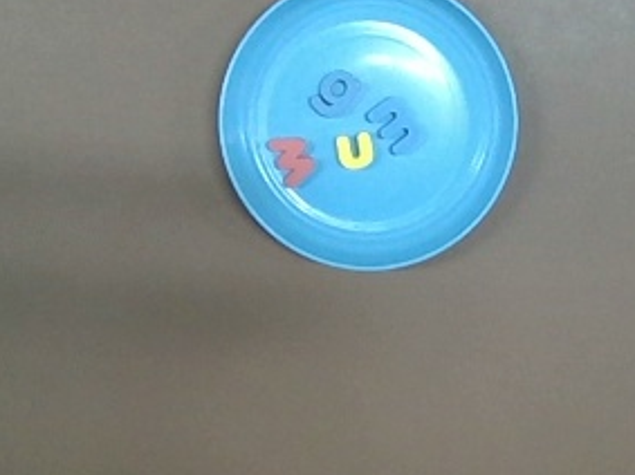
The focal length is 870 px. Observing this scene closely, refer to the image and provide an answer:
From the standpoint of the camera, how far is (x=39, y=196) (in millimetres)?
625

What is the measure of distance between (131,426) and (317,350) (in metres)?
0.149

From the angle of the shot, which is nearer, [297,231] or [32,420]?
[297,231]

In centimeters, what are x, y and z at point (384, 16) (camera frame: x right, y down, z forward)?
(4.5, -14.8, 57.1)

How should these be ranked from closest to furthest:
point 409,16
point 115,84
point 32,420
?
1. point 409,16
2. point 115,84
3. point 32,420

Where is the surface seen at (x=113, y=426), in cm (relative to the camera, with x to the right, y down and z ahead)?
(-14.7, 13.7, 65.5)

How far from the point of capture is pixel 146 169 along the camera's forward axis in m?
0.615

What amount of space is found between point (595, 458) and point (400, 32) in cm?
33.9

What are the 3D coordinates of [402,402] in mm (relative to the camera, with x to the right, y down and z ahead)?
(63, 119, 632)

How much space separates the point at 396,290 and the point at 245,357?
0.390 feet

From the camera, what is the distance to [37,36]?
0.604 m

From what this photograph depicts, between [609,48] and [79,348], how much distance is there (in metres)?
0.429

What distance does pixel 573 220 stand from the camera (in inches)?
23.43

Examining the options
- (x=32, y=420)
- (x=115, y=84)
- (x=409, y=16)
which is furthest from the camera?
(x=32, y=420)

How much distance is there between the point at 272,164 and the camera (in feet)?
1.960

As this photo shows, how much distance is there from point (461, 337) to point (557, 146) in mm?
151

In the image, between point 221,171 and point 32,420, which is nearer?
point 221,171

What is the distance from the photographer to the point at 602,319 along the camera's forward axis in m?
0.607

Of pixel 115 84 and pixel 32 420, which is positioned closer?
pixel 115 84

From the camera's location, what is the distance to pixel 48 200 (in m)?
0.625

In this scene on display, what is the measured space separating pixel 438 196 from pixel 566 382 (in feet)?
0.545

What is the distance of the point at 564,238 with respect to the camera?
1.963 feet

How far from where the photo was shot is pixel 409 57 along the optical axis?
1.894ft
